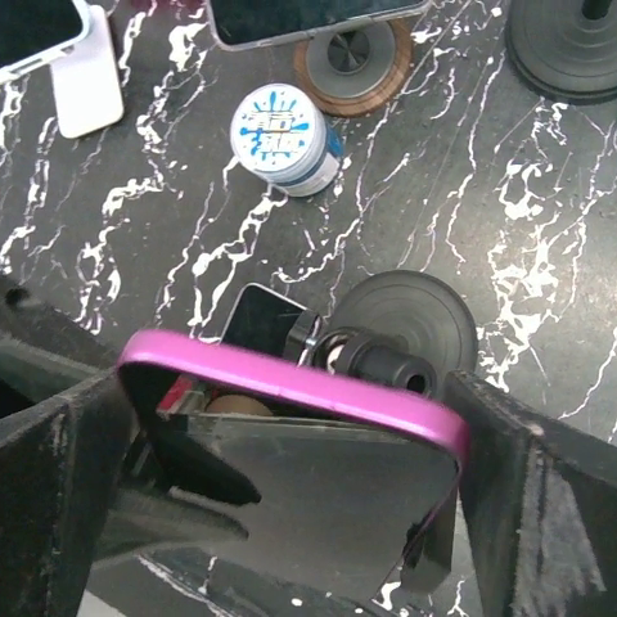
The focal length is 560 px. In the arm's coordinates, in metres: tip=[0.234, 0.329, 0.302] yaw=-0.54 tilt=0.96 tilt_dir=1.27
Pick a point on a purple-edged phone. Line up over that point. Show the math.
Purple-edged phone: at (332, 453)
Going straight down, the gripper lands at: (286, 380)
Offset right in the picture: about 0.020 m
Offset up in the picture: about -0.014 m
Picture right, in the arm's axes = (cos(yaw), sin(yaw)) = (cos(-0.54), sin(-0.54)) = (0.858, -0.514)
Picture up, in the arm's axes = (-sin(yaw), cos(yaw)) = (0.514, 0.858)
Move = offset right * picture right + offset up * picture up = 0.020 * (0.858, -0.514) + (-0.014) * (0.514, 0.858) = (0.010, -0.022) m
Goal = tip + move = (0.234, 0.329) + (0.010, -0.022) = (0.244, 0.307) m
Distance to move = sqrt(0.010^2 + (-0.022)^2) = 0.024 m
Lined up already (within 0.02 m)? 0.024 >= 0.02, so no
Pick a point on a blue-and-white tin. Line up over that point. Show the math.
Blue-and-white tin: at (286, 144)
Going straight down, the gripper lands at: (286, 380)
Offset right in the picture: about -0.080 m
Offset up in the picture: about 0.142 m
Picture right, in the arm's axes = (cos(yaw), sin(yaw)) = (cos(-0.54), sin(-0.54)) = (0.858, -0.514)
Picture up, in the arm's axes = (-sin(yaw), cos(yaw)) = (0.514, 0.858)
Move = offset right * picture right + offset up * picture up = -0.080 * (0.858, -0.514) + 0.142 * (0.514, 0.858) = (0.004, 0.163) m
Goal = tip + move = (0.234, 0.329) + (0.004, 0.163) = (0.238, 0.492) m
Distance to move = sqrt(0.004^2 + 0.163^2) = 0.163 m
Lined up already (within 0.02 m)? 0.163 >= 0.02, so no
